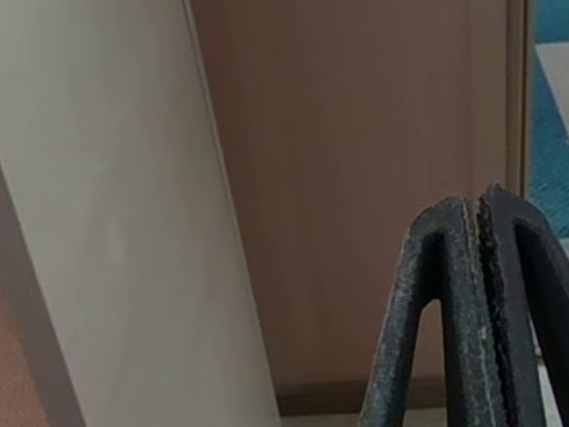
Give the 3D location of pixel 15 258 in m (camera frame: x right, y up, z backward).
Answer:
(-0.114, -0.020, -0.393)

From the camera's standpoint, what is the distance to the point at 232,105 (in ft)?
2.937

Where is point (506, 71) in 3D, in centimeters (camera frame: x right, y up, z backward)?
(22.0, 14.1, -85.9)

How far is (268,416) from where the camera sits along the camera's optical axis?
915 mm

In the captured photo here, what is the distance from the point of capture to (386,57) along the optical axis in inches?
33.86

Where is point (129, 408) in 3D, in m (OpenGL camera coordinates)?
(-0.085, -0.109, -0.496)

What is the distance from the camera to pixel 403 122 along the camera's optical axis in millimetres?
898

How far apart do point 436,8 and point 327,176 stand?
0.697 ft

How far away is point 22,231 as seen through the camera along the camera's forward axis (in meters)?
0.389

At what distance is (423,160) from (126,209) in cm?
46.3

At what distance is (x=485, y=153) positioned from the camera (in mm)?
912

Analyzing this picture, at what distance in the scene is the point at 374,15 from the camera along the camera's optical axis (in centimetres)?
83.7

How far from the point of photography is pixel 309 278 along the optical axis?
1.013 metres

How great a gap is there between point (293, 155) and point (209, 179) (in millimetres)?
189

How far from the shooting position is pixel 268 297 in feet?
3.376
